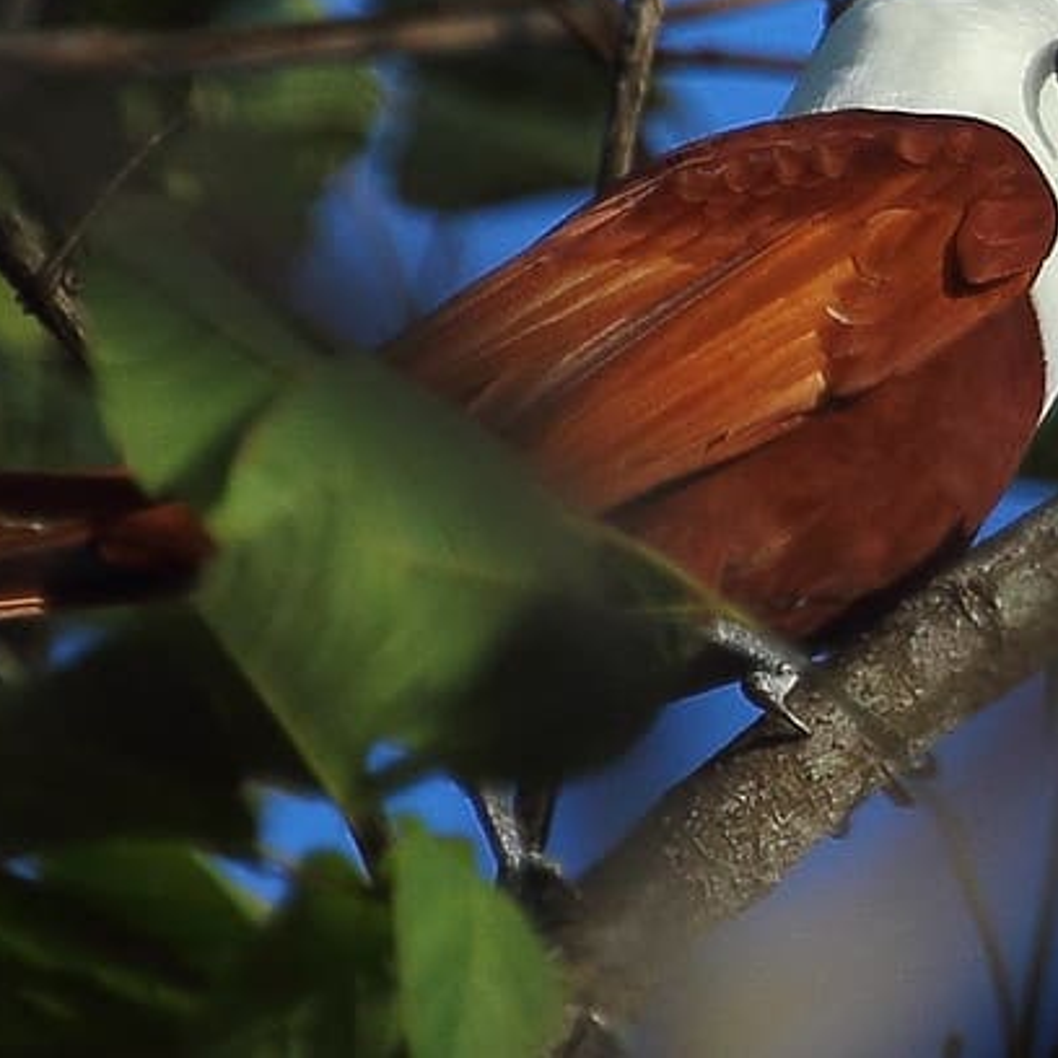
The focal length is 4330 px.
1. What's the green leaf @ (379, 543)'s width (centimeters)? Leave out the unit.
5.1
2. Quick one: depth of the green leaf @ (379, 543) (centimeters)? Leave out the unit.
65.0
